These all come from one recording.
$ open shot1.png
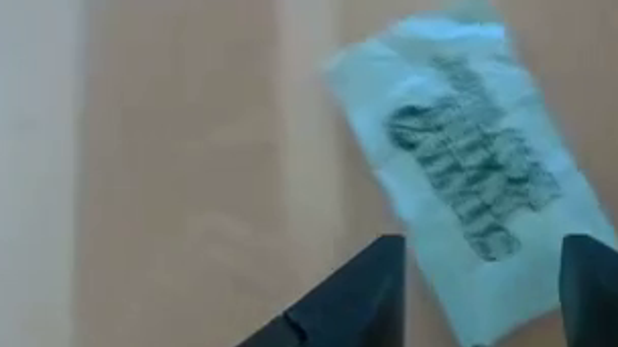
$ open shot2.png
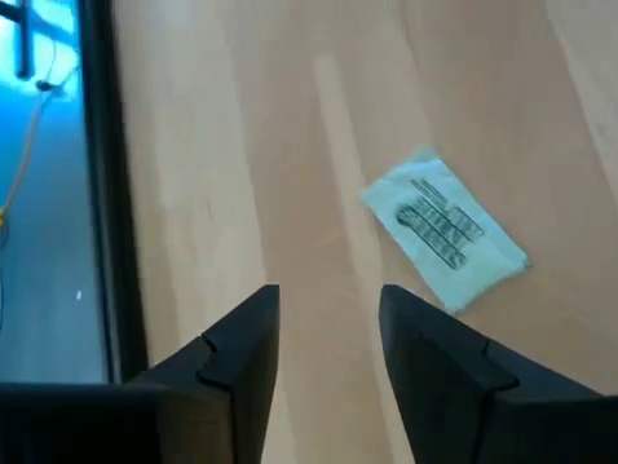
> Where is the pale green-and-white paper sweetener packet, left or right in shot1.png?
Right
